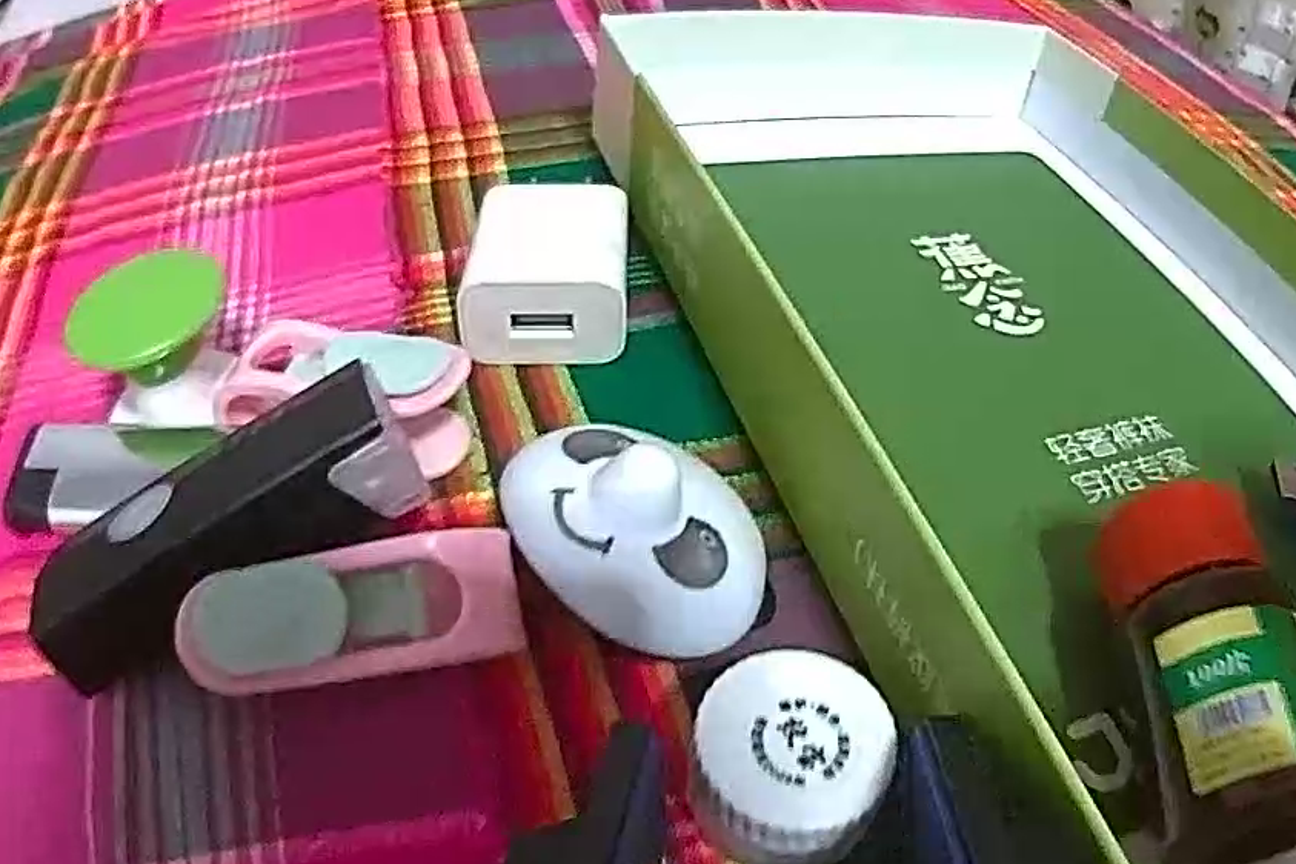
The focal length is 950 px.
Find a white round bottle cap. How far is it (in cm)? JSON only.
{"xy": [794, 749], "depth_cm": 11.5}
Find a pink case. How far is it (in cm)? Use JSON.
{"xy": [352, 612], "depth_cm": 11.7}
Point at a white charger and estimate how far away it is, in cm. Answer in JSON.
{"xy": [543, 271], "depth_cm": 17.3}
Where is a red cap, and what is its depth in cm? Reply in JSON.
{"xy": [1179, 541], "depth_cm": 13.5}
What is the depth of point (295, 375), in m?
0.151
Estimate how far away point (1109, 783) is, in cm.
13.7
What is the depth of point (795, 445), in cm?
15.4
